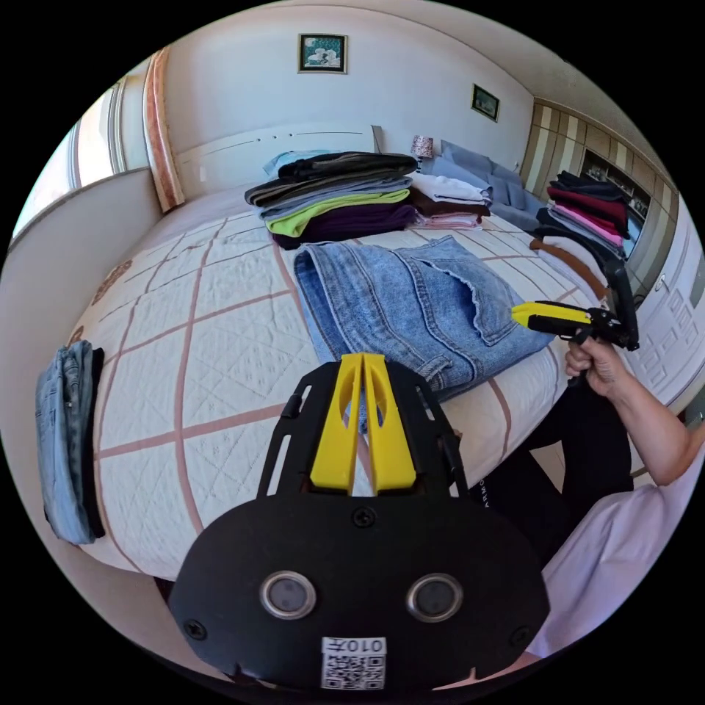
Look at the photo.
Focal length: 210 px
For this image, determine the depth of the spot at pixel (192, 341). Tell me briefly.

I'd estimate 25 cm.

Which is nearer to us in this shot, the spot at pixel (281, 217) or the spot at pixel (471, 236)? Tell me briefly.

The spot at pixel (281, 217) is in front.

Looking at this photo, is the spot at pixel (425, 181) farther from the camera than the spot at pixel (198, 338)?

Yes

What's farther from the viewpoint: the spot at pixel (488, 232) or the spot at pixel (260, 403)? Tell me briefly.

I think the spot at pixel (488, 232).

